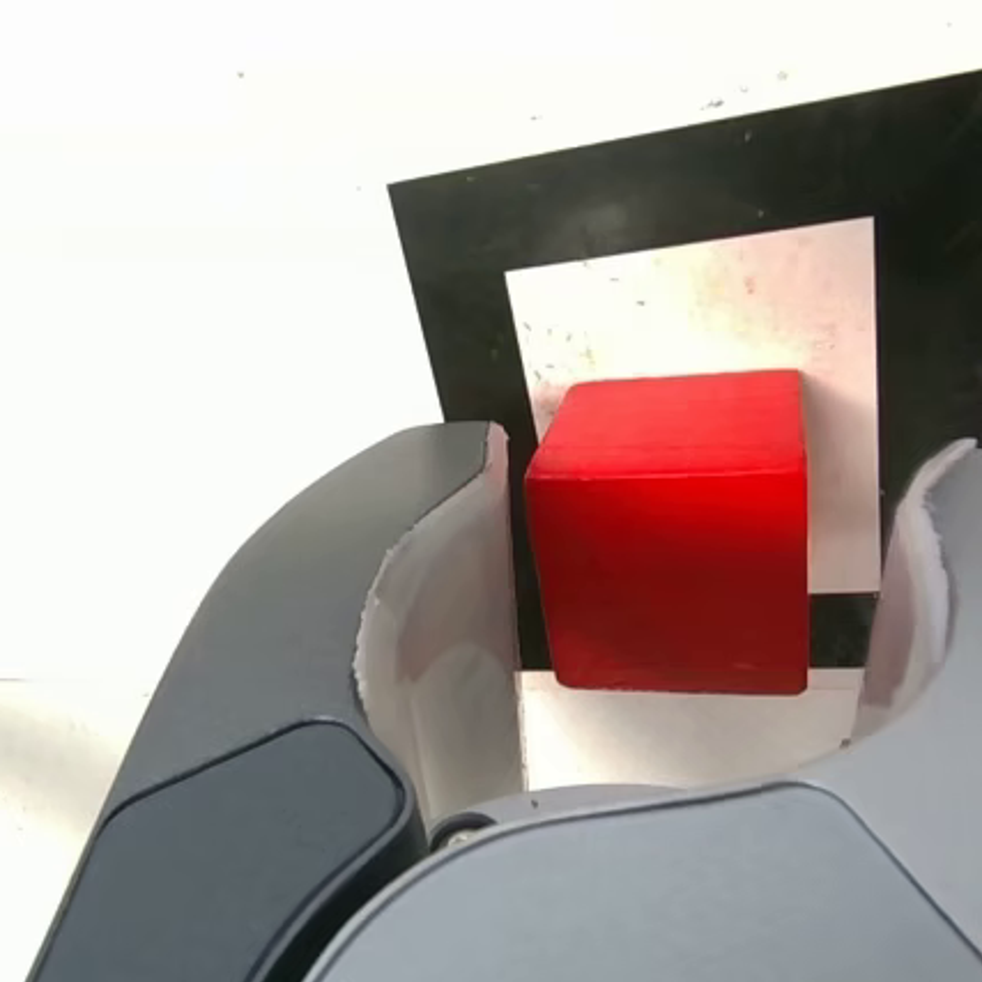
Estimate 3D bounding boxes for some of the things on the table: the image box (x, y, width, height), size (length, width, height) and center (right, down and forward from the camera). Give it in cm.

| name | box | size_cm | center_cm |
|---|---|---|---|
| red cube | [524, 370, 286, 325] | [3.9, 3.7, 4.5] | [3.1, 0.4, 14.9] |

